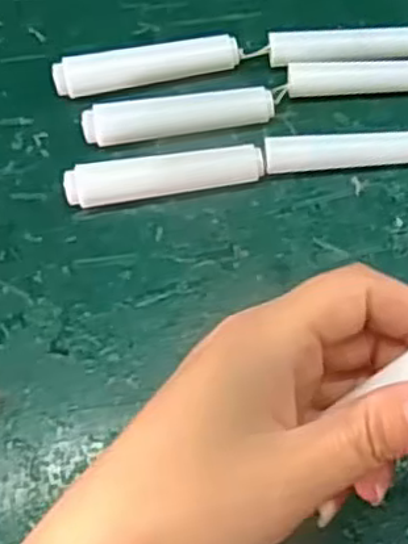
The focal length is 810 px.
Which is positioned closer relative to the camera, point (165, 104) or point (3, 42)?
point (165, 104)

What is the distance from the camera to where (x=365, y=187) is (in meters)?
0.38

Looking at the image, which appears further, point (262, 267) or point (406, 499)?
point (262, 267)

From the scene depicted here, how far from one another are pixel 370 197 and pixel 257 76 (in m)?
0.09

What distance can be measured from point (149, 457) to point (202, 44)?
23.9 centimetres

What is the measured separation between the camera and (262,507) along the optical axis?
0.21 meters

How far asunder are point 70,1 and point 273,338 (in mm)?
278

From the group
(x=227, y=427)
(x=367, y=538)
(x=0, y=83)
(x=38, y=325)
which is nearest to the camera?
(x=227, y=427)

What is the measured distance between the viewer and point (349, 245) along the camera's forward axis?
0.37 m

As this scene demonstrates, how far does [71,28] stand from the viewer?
0.42m

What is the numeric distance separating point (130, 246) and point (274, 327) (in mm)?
164

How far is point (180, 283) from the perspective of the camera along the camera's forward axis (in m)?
0.37

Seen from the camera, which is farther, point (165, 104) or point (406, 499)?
point (165, 104)

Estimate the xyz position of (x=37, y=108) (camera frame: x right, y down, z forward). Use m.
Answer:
(-0.082, -0.081, 0.405)

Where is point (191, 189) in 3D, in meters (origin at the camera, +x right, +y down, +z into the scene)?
(-0.006, -0.038, 0.376)

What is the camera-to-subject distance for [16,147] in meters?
0.40

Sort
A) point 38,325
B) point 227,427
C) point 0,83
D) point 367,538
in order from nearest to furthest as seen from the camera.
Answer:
1. point 227,427
2. point 367,538
3. point 38,325
4. point 0,83

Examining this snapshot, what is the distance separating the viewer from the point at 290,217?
0.37m

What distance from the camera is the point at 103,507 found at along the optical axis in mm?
220

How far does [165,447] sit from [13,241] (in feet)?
0.62

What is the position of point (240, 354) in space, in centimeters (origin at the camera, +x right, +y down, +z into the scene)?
(1.0, 2.2, 22.2)

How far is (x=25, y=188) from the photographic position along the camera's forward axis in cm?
38.9

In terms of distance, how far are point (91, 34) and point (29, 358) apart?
0.563ft
